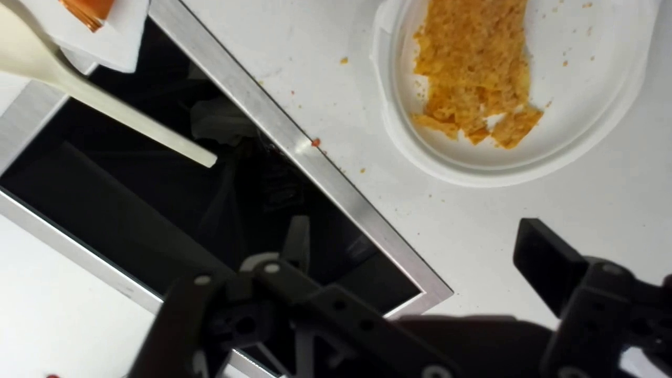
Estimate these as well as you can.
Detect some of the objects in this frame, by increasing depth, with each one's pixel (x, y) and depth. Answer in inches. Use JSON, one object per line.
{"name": "white napkin", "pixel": [115, 45], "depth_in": 8.0}
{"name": "white plastic bowl", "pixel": [588, 64], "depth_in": 8.6}

